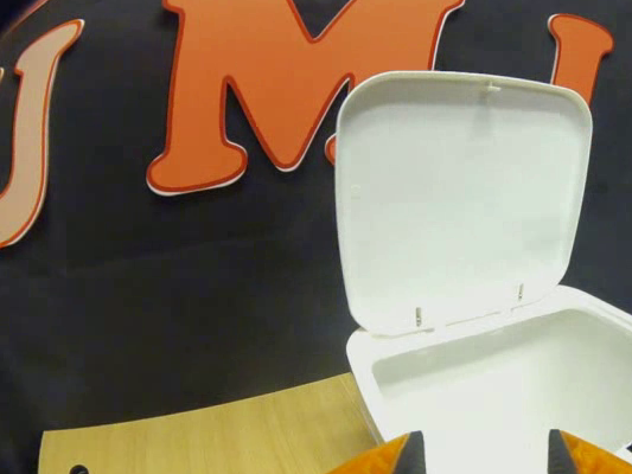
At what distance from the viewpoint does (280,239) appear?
464mm

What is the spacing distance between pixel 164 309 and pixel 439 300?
0.355m

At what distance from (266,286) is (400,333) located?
10.26 inches

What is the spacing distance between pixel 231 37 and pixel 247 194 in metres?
0.202

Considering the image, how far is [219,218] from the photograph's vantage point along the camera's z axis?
0.436 m

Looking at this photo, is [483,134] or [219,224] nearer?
[483,134]

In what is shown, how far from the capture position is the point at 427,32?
39.1cm

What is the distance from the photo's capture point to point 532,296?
266mm

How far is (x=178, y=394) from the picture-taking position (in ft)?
1.674

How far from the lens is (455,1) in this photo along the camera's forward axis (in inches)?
14.76

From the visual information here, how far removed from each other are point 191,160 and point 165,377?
33.0cm

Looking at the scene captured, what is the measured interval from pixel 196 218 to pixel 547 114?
1.210ft

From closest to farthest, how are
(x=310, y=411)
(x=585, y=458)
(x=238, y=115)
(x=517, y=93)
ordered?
(x=585, y=458)
(x=517, y=93)
(x=238, y=115)
(x=310, y=411)

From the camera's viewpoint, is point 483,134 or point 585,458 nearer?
point 585,458

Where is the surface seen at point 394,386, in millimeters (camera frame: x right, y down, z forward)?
(48, 118, 243)

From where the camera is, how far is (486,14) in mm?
386

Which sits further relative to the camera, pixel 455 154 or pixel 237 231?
pixel 237 231

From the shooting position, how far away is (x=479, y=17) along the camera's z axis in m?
0.388

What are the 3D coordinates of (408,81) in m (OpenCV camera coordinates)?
(0.045, -0.105, 0.204)

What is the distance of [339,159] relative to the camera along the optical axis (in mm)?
221

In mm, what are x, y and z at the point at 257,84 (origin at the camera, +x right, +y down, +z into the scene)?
(-79, -183, 386)

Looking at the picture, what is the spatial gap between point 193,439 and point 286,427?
0.495 ft

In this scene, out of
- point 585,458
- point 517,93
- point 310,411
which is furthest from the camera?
point 310,411
